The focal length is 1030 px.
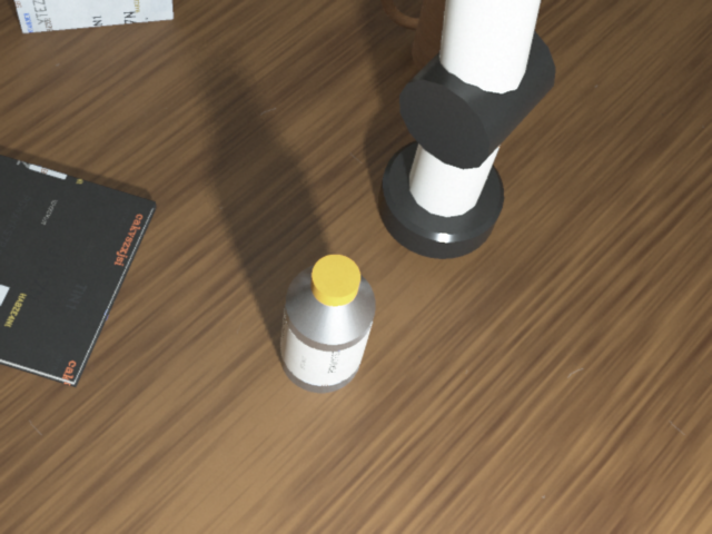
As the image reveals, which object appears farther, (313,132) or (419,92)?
(313,132)

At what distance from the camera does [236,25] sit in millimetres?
879

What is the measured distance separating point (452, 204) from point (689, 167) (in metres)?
0.236

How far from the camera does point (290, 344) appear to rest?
0.685m

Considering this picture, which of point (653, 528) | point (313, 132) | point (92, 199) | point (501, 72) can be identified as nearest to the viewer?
point (501, 72)

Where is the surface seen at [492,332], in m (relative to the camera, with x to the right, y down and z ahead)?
(0.102, 0.049, 0.770)

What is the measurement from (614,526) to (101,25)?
0.566 metres

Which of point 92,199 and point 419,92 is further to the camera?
point 92,199

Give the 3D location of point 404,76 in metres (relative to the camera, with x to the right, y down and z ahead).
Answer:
(0.041, -0.162, 0.873)

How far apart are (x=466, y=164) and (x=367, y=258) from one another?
5.55 inches

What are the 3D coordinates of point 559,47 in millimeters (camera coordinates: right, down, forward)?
(179, -193, 907)

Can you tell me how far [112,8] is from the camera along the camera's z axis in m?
0.846

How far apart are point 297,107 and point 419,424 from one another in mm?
285

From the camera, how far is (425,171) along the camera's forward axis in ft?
2.423

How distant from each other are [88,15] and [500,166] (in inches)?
14.16

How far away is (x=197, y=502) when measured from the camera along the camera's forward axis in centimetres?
68.6

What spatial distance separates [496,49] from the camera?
611mm

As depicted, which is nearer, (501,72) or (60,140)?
(501,72)

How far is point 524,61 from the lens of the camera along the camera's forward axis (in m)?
0.640

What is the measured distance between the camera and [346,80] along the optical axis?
86.4 cm

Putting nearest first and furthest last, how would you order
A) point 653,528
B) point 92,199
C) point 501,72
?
point 501,72 < point 653,528 < point 92,199

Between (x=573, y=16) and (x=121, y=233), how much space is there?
0.450 meters

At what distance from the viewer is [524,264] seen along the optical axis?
800mm
